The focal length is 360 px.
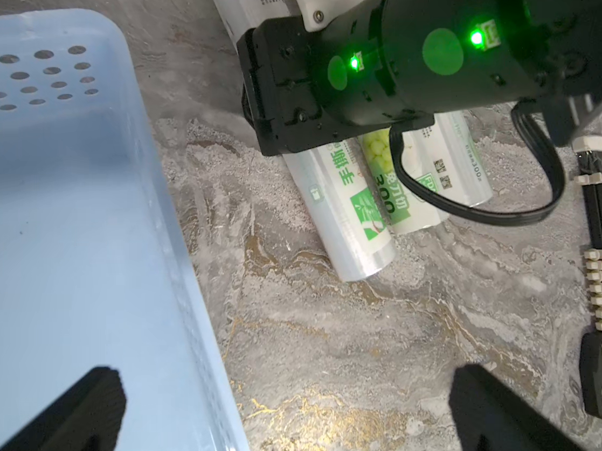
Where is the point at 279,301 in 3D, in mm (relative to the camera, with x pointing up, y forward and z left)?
(-51, 274, 17)

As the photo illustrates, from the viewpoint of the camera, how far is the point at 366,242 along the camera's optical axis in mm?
259

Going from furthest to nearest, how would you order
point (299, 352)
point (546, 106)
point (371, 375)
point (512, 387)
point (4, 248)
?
point (512, 387) > point (371, 375) > point (299, 352) > point (4, 248) > point (546, 106)

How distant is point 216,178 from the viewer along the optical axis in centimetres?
26.1

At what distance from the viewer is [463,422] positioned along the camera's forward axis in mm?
100

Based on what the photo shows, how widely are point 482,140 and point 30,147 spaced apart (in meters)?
0.383

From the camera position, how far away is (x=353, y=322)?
296 millimetres

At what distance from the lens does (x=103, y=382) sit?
0.092 meters

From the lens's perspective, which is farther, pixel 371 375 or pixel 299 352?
pixel 371 375

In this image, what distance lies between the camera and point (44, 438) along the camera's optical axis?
72 mm

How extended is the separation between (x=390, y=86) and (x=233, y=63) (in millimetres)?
162

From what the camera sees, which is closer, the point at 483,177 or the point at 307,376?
the point at 307,376

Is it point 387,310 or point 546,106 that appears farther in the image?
point 387,310

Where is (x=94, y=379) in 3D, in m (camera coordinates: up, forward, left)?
(-0.034, 0.090, 0.050)

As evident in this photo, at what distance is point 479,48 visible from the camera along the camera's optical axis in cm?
11.9

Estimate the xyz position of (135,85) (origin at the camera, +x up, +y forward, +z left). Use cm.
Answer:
(6.4, 16.8, 8.1)

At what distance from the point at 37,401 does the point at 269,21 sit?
9.38 inches

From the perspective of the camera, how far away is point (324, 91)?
19.0 centimetres

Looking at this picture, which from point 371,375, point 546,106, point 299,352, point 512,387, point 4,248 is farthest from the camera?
point 512,387

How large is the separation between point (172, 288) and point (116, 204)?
2.49 inches

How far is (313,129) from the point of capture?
19.8 cm

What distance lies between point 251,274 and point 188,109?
12.3cm

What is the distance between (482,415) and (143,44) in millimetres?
275
